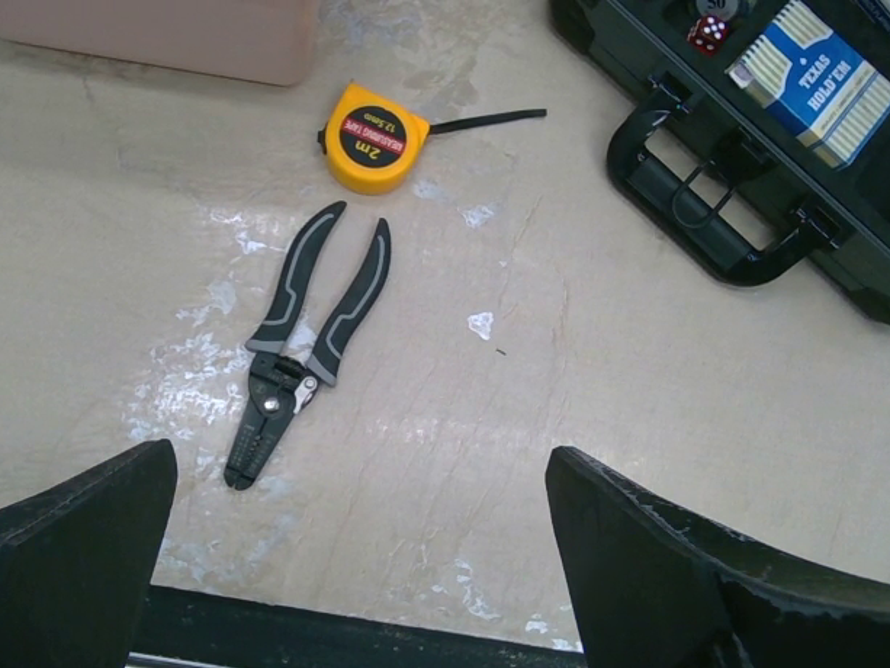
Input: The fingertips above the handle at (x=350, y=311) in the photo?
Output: no
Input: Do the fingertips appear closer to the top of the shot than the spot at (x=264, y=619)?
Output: yes
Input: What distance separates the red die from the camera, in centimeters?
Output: 39
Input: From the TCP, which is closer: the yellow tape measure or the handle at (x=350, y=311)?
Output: handle
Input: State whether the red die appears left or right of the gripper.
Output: right
